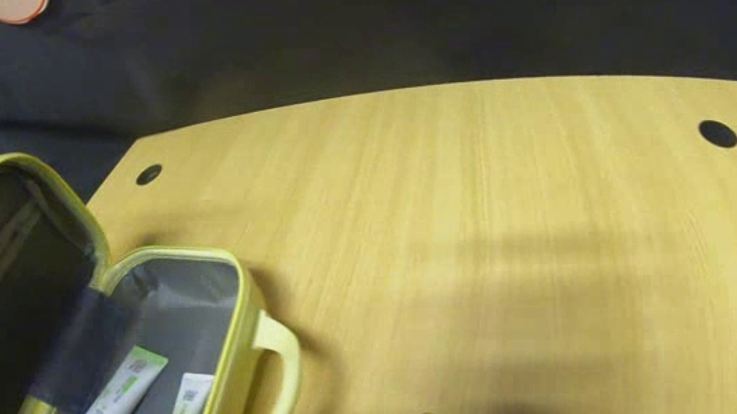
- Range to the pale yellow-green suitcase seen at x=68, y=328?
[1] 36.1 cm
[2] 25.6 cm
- 1
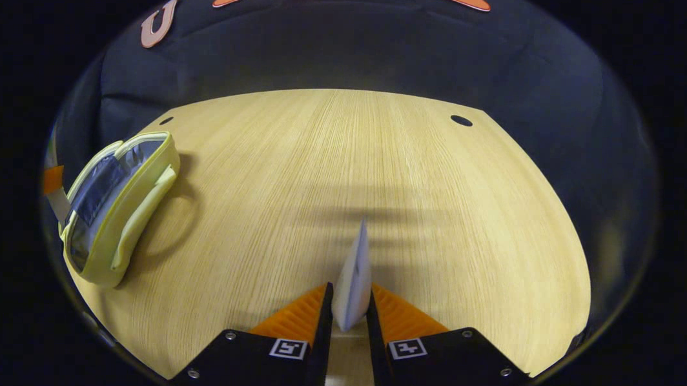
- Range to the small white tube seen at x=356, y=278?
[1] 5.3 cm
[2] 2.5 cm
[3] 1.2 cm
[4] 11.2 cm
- 4
